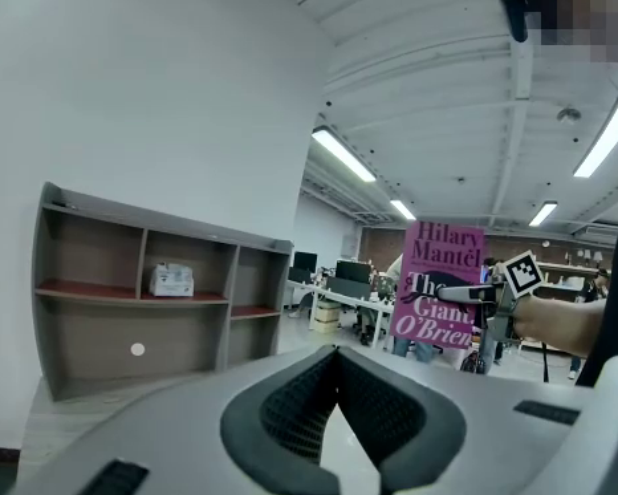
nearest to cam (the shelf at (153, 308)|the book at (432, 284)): the book
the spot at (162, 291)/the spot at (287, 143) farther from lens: the spot at (287, 143)
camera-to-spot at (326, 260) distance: 16.2 ft
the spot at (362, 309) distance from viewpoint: 10.4 ft
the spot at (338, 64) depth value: 4.6 ft
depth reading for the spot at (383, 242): 16.1 ft
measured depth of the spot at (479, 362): 5.3 ft
